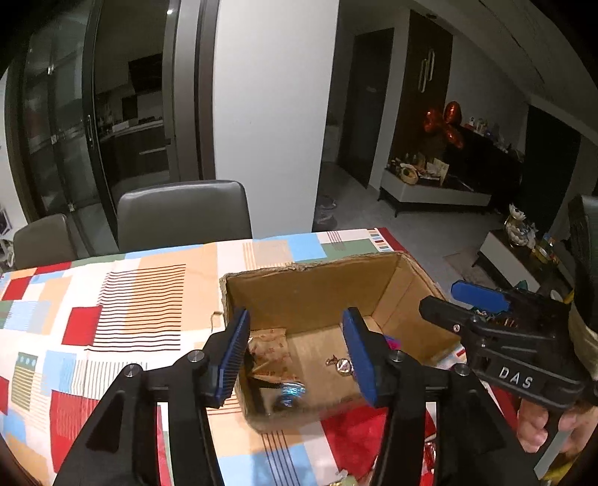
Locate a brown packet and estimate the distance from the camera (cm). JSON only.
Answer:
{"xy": [268, 353], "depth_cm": 27.4}

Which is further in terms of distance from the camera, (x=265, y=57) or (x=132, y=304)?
(x=265, y=57)

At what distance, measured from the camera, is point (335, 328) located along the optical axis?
1.159ft

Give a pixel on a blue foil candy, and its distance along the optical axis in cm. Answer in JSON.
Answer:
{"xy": [289, 393], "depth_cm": 26.5}

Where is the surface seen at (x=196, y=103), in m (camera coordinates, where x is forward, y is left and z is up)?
(0.880, 0.490, 0.743)

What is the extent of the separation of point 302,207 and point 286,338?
1.183m

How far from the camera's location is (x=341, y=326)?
0.354m

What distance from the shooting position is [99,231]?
1366mm

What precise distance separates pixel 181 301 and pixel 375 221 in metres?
2.009

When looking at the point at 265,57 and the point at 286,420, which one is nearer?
the point at 286,420

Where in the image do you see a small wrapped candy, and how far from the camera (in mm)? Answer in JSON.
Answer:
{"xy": [339, 366], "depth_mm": 294}

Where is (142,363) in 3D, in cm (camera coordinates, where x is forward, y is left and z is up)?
(27.1, 24.0, -17.1)

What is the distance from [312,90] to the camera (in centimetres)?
96.2

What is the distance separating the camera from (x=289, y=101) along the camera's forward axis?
3.218ft

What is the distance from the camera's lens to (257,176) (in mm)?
1218

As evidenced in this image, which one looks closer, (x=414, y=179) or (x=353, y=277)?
(x=353, y=277)

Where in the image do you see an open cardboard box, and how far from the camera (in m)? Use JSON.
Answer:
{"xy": [310, 266], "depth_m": 0.252}

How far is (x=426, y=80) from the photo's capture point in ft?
5.062

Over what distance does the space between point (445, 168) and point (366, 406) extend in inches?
103.20

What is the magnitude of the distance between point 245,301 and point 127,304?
0.286 meters

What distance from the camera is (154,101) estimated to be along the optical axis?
2.292m
